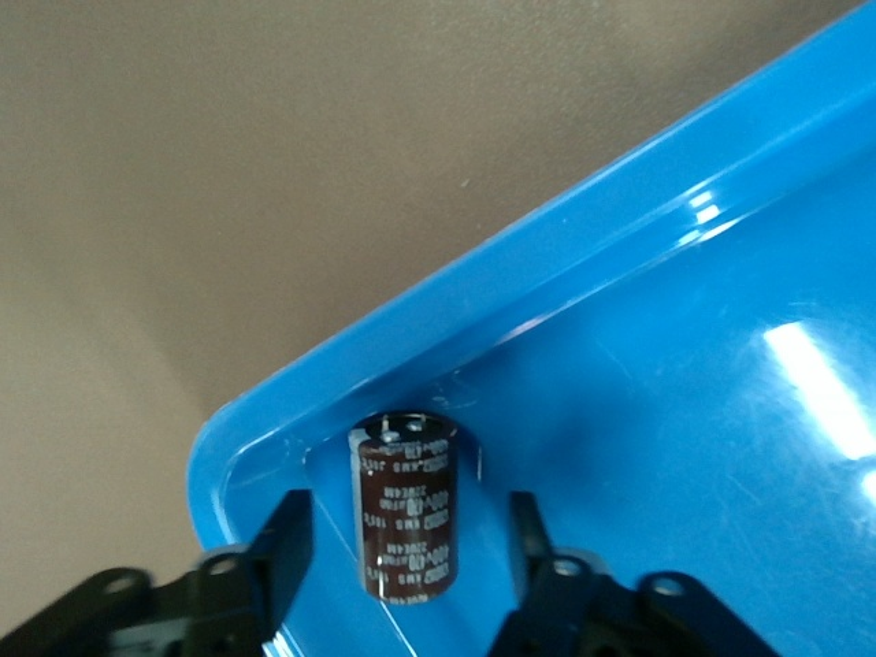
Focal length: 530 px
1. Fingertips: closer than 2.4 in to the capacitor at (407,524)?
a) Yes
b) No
a)
